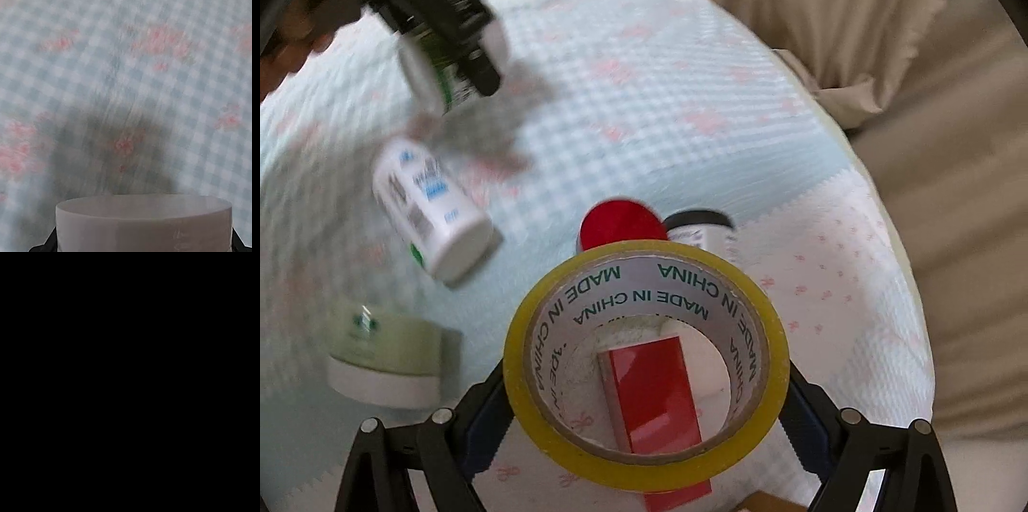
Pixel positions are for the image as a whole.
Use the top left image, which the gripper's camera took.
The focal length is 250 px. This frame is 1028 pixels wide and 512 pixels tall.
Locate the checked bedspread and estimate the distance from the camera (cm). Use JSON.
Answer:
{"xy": [25, 76], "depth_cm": 18.5}

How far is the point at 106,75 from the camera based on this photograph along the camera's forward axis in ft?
0.648

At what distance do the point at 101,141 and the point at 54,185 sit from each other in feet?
0.156

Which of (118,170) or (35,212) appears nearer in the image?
(35,212)

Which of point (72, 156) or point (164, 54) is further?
point (164, 54)

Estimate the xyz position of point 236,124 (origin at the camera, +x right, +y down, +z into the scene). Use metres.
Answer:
(0.101, -0.004, 0.210)

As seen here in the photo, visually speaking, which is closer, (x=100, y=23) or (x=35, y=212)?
(x=35, y=212)

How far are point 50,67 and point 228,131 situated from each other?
16.2 centimetres

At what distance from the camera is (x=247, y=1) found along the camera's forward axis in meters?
0.269

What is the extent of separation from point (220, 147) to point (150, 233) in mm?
157

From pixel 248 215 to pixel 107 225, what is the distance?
17.4 cm

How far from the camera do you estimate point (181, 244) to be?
63 millimetres

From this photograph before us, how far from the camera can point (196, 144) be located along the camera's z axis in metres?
0.196

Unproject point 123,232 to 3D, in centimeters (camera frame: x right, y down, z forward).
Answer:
(-0.1, 3.0, 6.4)

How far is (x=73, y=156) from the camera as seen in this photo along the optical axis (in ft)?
0.573

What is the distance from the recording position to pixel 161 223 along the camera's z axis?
64mm

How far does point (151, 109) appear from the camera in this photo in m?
0.197

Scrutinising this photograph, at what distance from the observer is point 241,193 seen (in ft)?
0.631

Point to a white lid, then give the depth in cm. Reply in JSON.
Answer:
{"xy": [144, 241], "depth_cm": 6.3}
